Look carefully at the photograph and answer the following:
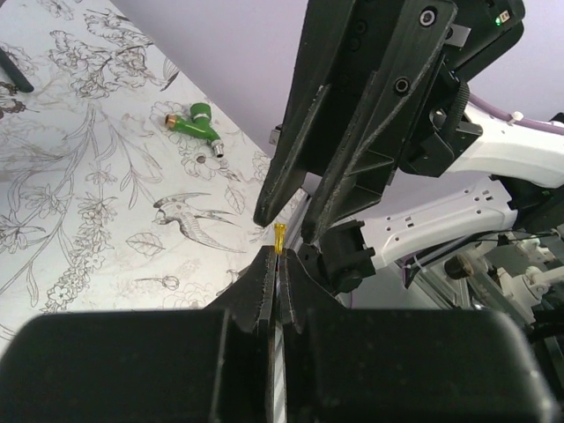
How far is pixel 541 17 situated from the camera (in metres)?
0.55

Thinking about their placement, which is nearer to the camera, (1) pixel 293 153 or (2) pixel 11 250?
(1) pixel 293 153

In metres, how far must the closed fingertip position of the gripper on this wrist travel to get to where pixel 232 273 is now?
0.37

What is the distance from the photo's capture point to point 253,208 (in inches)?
24.34

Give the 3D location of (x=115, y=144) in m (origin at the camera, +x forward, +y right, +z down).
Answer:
(0.496, -0.241, -0.099)

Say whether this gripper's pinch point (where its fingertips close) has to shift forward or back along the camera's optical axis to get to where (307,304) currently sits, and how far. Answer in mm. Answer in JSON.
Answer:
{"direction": "back", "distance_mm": 66}

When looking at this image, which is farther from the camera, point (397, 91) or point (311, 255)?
point (311, 255)

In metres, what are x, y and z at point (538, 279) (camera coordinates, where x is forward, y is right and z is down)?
(1.092, 0.817, 0.214)

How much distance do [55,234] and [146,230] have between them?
0.342ft

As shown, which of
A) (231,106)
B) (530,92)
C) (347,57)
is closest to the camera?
(347,57)

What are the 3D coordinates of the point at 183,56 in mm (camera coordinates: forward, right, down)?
(721, -208, -328)

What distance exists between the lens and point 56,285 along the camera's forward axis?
0.35 meters

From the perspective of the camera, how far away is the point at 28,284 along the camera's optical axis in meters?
0.33

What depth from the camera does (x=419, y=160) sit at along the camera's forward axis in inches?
11.26

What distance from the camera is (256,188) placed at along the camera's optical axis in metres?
0.66

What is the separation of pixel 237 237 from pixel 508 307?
0.99m

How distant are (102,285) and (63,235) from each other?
71 millimetres

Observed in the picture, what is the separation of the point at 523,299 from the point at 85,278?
1.25 meters

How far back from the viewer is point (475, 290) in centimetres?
109.6

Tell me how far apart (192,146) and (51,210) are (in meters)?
0.27

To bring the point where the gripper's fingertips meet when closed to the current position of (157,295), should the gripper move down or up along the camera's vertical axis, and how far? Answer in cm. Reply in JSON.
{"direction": "down", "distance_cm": 8.1}

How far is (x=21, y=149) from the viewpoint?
1.315 feet

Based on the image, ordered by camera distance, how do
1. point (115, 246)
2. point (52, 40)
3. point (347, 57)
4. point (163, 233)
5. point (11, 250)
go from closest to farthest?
point (347, 57) → point (11, 250) → point (115, 246) → point (163, 233) → point (52, 40)

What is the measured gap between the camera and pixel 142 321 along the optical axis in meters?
0.03

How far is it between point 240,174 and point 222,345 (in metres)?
0.62

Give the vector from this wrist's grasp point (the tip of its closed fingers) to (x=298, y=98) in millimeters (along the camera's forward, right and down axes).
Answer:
(5, 13, -69)
